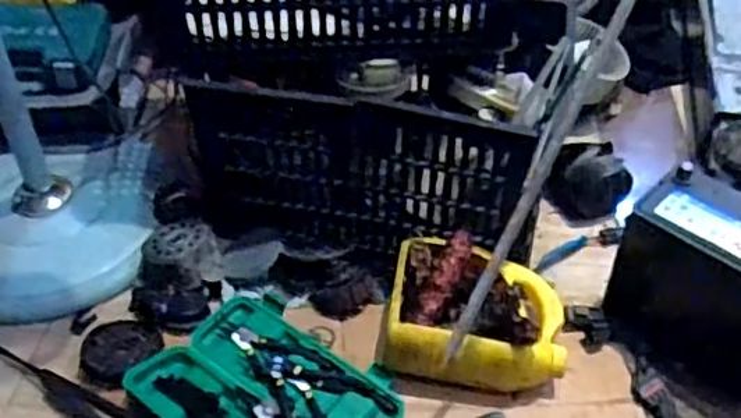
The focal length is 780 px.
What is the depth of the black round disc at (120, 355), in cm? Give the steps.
Edges: (80, 349), (163, 348)
Physical span ~ 10.8 cm
Span in the image = sqrt((163 - 80)**2 + (349 - 348)**2) = 83 px
Depth = focal length * physical span / span in the image = 780 * 10.8 / 83 = 101.5 cm
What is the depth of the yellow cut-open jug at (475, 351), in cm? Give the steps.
Edges: (382, 315), (568, 357)
Physical span ~ 24.0 cm
Span in the image = sqrt((568 - 382)**2 + (357 - 315)**2) = 191 px
Depth = focal length * physical span / span in the image = 780 * 24.0 / 191 = 98.0 cm
